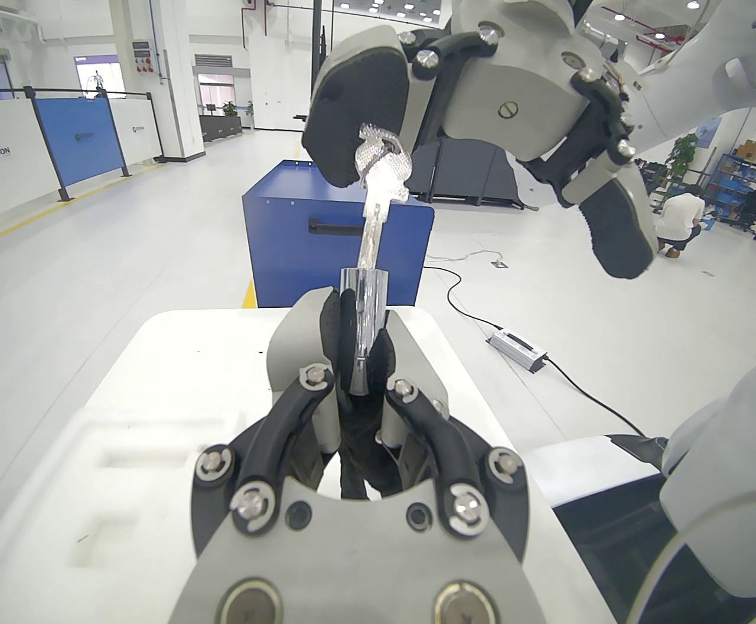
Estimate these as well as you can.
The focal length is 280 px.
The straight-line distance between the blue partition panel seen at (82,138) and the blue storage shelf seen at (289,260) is 465.5 centimeters.
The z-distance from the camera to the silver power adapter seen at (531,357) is 138.9 centimeters.
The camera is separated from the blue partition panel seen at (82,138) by 318.0 centimeters.
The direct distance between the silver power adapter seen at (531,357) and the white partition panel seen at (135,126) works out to 623.6 centimeters.
